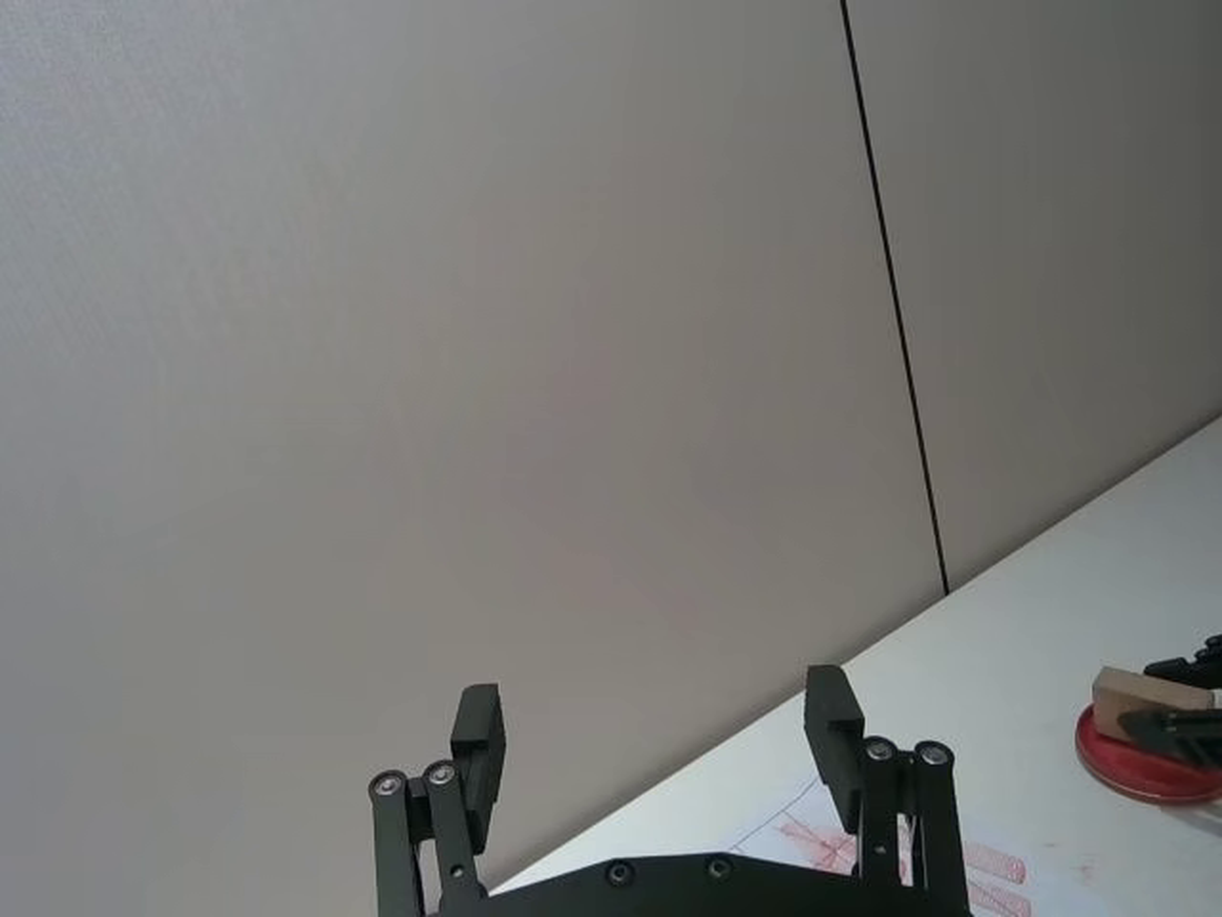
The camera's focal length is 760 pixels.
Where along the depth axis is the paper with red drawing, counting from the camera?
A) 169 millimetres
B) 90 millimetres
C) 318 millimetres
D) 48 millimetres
C
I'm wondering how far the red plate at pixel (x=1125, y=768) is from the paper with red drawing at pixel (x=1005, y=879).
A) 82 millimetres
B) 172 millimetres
A
